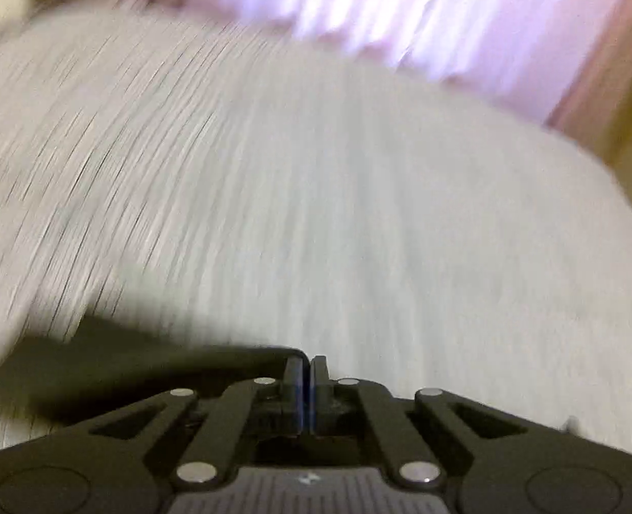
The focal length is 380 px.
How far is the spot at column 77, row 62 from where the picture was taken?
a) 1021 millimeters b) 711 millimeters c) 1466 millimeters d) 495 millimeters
d)
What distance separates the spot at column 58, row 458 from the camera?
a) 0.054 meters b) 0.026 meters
a)
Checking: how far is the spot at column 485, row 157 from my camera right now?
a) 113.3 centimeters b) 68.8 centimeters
b)
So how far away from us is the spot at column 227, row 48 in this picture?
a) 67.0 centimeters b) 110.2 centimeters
a)
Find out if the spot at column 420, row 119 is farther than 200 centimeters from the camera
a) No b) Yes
a)
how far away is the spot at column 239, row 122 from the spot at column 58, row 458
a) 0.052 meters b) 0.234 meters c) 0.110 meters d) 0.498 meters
d)
